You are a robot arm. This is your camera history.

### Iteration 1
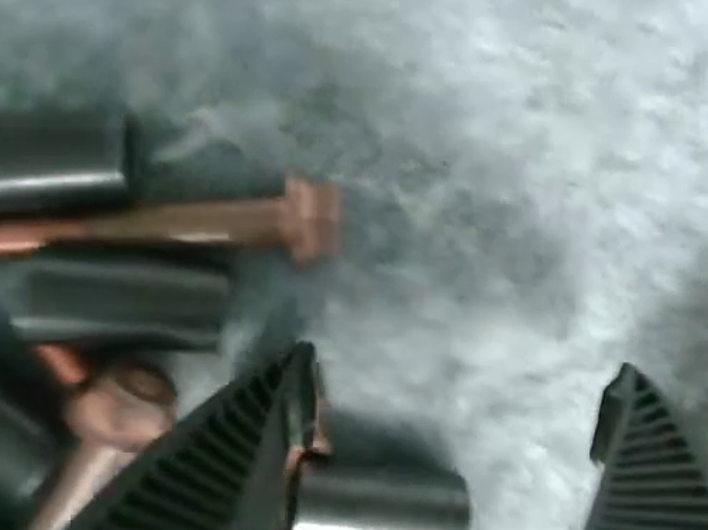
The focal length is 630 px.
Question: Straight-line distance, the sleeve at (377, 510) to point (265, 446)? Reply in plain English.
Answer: ~0.031 m

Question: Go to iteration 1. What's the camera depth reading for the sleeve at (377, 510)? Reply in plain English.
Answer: 0.119 m, roughly.

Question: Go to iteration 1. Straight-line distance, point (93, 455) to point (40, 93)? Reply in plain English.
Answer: My estimate is 0.064 m.


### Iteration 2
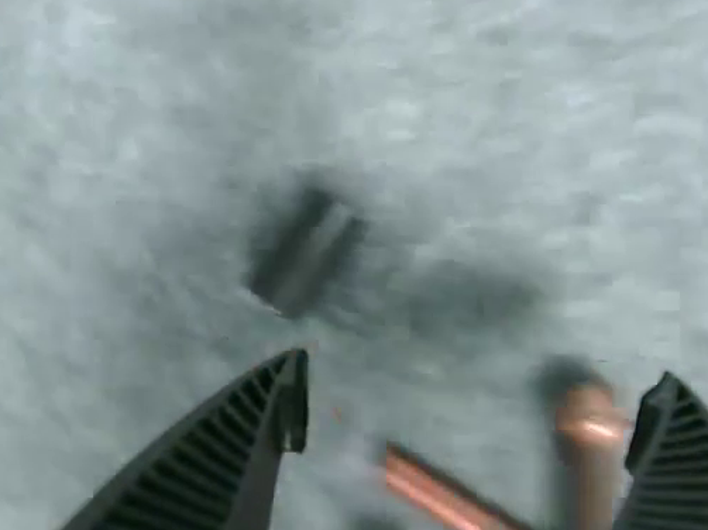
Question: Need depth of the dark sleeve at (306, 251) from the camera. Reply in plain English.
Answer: Roughly 0.182 m from the viewpoint.

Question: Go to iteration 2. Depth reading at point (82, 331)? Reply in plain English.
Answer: 0.198 m or so.

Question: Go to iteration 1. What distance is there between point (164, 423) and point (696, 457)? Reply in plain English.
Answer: Straight line: 0.085 m.

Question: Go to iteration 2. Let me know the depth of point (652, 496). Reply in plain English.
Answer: 0.089 m.

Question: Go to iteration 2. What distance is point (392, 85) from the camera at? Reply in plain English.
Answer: I'd say 0.187 m.

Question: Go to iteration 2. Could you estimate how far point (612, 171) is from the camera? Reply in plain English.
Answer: Looks like 0.166 m.

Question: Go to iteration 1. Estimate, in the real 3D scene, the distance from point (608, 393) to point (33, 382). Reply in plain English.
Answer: That's roughly 0.104 m.

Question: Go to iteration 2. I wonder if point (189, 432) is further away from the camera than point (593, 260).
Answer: no

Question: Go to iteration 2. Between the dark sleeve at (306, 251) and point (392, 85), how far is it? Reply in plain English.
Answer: Close to 0.056 m.

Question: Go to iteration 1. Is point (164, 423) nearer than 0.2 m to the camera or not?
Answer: yes

